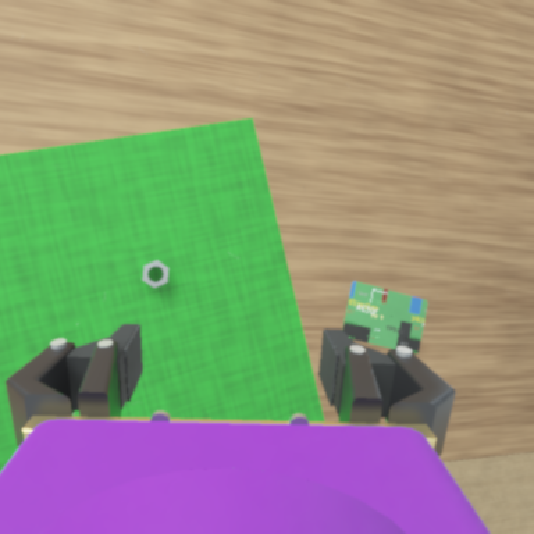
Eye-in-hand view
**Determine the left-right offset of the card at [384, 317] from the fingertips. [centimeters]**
14.4 right

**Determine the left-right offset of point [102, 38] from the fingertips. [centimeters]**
10.7 left

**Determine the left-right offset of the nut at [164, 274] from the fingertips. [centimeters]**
5.5 left

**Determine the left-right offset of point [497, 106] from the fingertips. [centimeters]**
28.2 right

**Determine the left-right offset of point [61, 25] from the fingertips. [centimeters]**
13.6 left

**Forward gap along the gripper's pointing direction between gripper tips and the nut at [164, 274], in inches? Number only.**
6.0

